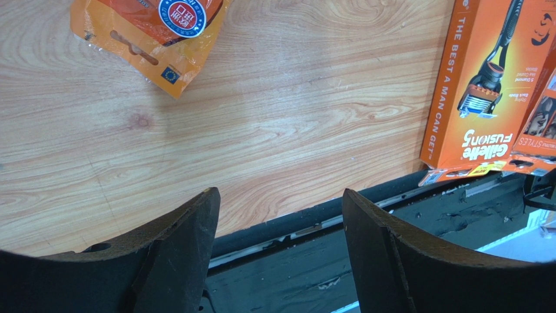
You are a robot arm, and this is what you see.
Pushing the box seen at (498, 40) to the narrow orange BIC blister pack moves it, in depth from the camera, closer
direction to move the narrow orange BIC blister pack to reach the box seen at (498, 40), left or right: right
